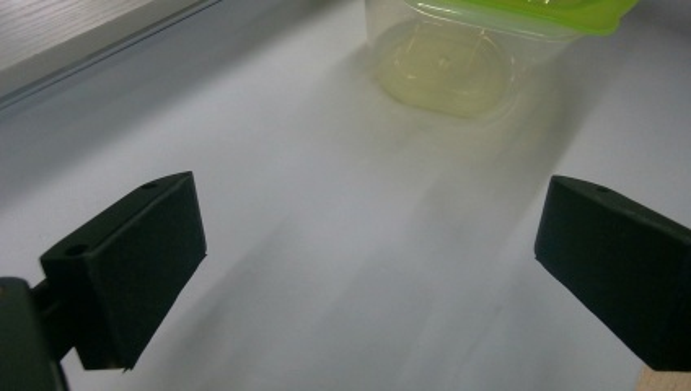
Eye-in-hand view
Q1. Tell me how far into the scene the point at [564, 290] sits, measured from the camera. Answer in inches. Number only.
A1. 4.8

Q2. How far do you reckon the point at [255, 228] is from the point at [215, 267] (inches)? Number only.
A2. 0.7

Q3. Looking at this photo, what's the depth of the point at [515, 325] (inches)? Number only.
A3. 4.6

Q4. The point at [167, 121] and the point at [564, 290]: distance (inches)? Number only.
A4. 6.5

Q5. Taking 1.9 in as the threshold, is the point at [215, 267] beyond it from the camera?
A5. Yes.

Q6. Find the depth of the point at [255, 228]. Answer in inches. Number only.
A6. 5.0

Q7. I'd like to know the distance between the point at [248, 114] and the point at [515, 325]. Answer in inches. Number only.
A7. 5.1

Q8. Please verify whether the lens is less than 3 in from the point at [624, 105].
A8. No.

